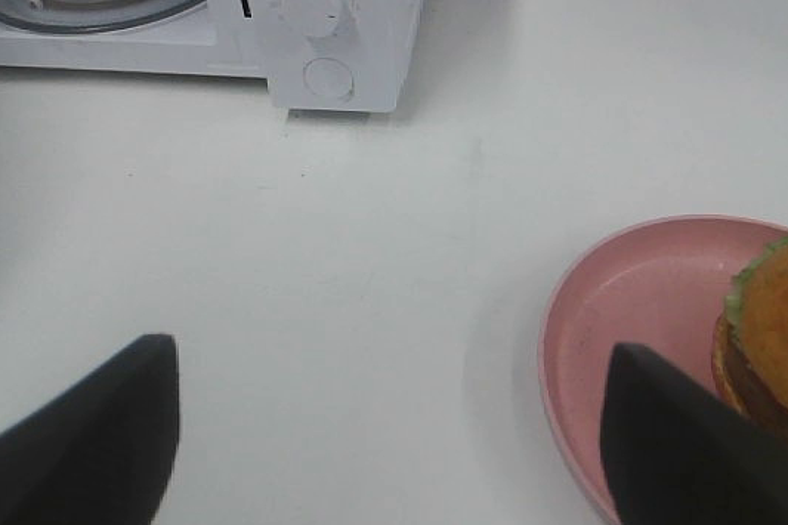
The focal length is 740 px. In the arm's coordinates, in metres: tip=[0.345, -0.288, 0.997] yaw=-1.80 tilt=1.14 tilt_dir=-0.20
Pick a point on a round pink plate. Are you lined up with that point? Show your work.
Round pink plate: at (633, 330)
Spot straight below the gripper: below the image
Gap right in the image ~ 0.121 m
Gap up in the image ~ 0.168 m
Image right, in the arm's axes = (cos(yaw), sin(yaw)) = (cos(-1.80), sin(-1.80)) = (-0.227, -0.974)
Image up, in the arm's axes = (-sin(yaw), cos(yaw)) = (0.974, -0.227)
Move = gap right * image right + gap up * image up = 0.121 * (-0.227, -0.974) + 0.168 * (0.974, -0.227) = (0.136, -0.156) m
Target = tip + move = (0.345, -0.288) + (0.136, -0.156) = (0.481, -0.444) m
Distance to move = sqrt(0.136**2 + (-0.156)**2) = 0.207 m
Lined up (within 0.02 m)? 0.207 >= 0.02, so no
